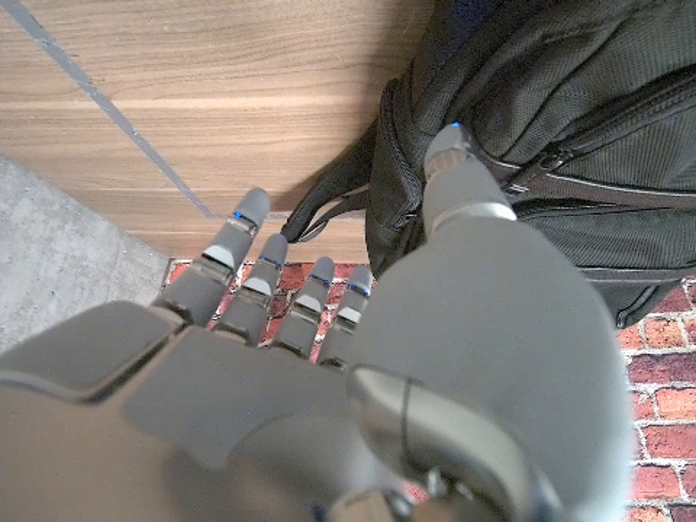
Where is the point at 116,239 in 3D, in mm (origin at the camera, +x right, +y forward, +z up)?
(-490, 650, 41)

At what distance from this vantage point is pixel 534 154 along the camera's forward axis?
0.188m

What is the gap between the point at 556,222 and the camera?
268 mm

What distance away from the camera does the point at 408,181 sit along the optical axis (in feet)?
0.884

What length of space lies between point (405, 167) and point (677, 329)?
35.47 inches

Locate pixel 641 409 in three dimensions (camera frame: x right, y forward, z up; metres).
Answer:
(0.635, 0.737, -0.300)

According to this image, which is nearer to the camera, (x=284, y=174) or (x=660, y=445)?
(x=284, y=174)

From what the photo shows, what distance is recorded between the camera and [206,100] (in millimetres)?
336

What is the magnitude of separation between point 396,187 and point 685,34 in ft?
0.569

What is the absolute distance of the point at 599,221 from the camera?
26.8 centimetres

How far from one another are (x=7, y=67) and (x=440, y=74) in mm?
401

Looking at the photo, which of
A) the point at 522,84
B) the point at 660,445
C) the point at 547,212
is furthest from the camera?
the point at 660,445

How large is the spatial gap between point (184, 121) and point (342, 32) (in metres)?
0.205

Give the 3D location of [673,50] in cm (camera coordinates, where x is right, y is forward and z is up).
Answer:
(13.0, 14.2, 7.8)

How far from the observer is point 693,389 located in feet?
2.461

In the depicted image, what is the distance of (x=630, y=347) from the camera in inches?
30.46

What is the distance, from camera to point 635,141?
0.563 feet

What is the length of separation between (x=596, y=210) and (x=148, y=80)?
16.16 inches

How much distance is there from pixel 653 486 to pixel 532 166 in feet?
2.849

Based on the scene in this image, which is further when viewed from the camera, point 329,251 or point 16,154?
point 329,251

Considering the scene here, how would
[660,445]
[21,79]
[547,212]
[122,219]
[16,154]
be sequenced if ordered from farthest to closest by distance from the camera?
[660,445] → [122,219] → [16,154] → [21,79] → [547,212]

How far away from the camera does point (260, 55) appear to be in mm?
289

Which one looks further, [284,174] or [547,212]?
[284,174]
